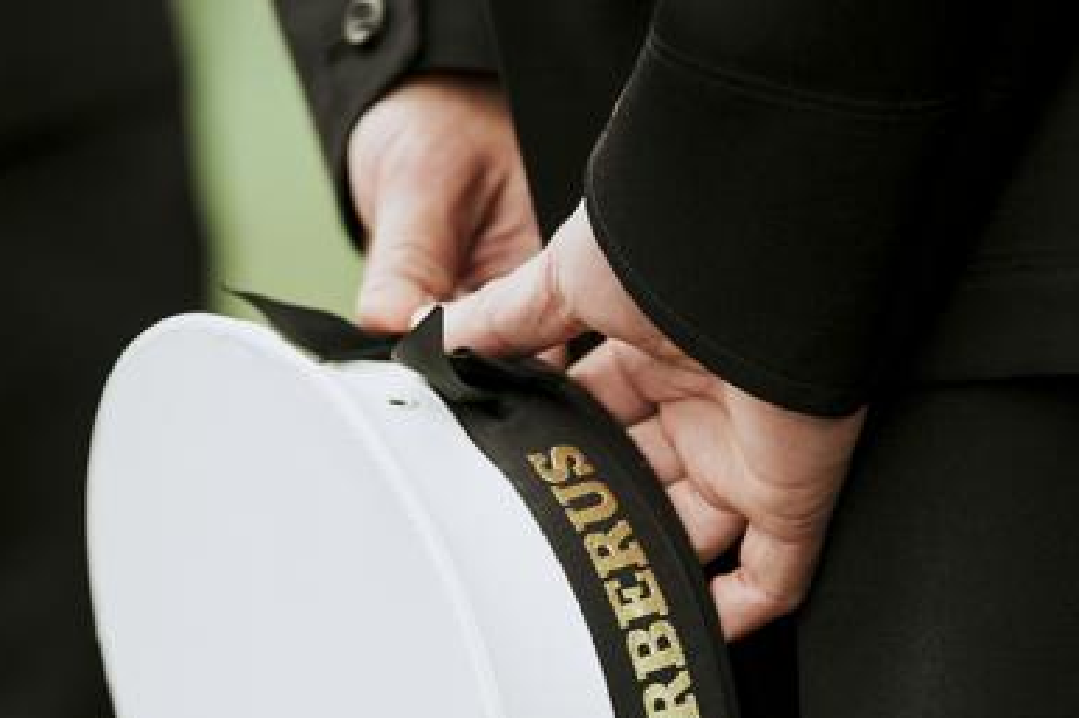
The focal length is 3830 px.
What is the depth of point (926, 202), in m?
1.147
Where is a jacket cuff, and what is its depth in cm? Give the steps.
Location: (764, 222)
Endpoints: (630, 79), (881, 342)
Apparent size = √((881 - 630)² + (342 - 79)²) = 364 px
Actual size ≈ 11.0 cm
Depth = focal length × actual size / apparent size = 3830 × 11.0 / 364 = 115.7 cm
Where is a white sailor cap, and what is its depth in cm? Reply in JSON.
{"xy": [406, 691], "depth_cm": 123.6}
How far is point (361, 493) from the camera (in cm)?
122.9
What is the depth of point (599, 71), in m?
1.247
